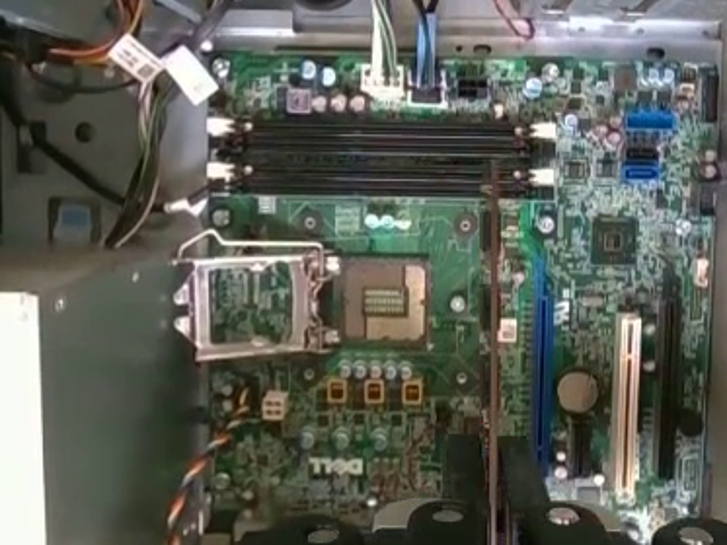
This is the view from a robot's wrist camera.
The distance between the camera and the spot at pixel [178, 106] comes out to 38 centimeters.
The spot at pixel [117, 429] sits 30 centimeters from the camera.
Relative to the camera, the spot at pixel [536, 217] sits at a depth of 36 centimeters.
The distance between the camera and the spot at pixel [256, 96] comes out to 37 centimeters.
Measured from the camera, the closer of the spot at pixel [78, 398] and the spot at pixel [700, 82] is the spot at pixel [78, 398].
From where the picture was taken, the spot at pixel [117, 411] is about 30 centimeters away.
